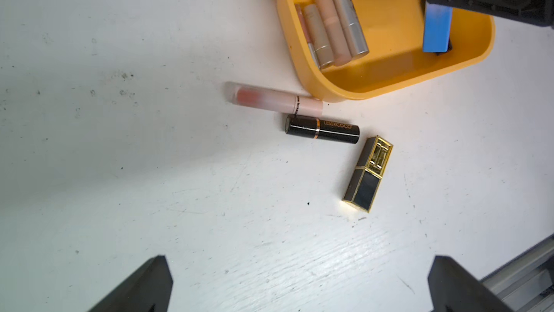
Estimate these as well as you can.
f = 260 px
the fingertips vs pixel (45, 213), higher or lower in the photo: Lower.
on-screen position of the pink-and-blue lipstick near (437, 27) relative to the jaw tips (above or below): Above.
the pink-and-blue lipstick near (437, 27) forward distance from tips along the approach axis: 0.159 meters.
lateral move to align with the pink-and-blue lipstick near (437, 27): 0.105 meters to the right.
